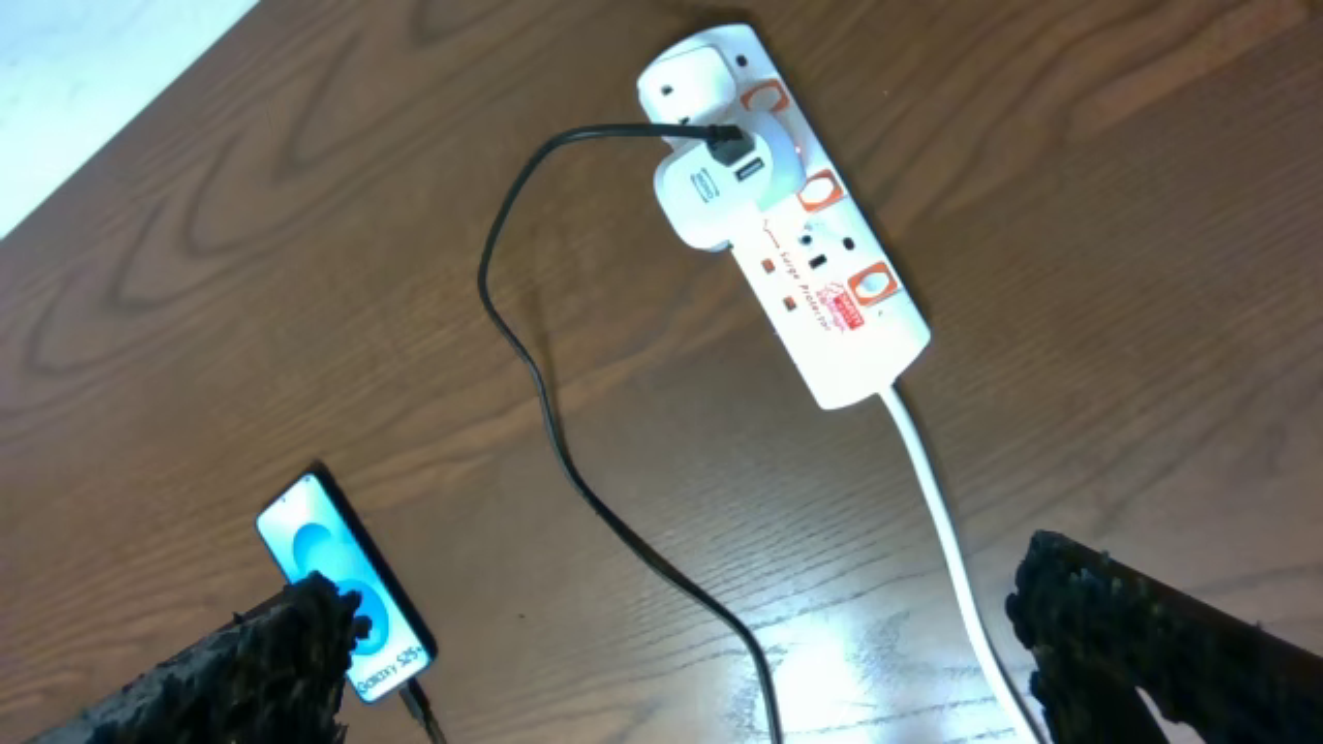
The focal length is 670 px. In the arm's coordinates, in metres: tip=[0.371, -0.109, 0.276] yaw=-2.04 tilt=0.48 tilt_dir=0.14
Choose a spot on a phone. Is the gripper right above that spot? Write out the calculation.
Phone: at (311, 528)
Spot straight below the gripper: (807, 416)
Gap right in the picture: about -0.337 m
Gap up in the picture: about -0.091 m
Picture right, in the arm's axes = (cos(yaw), sin(yaw)) = (cos(-2.04), sin(-2.04)) = (-0.452, -0.892)
Picture up, in the arm's axes = (-sin(yaw), cos(yaw)) = (0.892, -0.452)
Move = gap right * picture right + gap up * picture up = -0.337 * (-0.452, -0.892) + (-0.091) * (0.892, -0.452) = (0.071, 0.342) m
Goal = tip + move = (0.371, -0.109) + (0.071, 0.342) = (0.442, 0.233) m
Distance to move = sqrt(0.071^2 + 0.342^2) = 0.349 m
Lined up (within 0.02 m)? 0.349 >= 0.02, so no
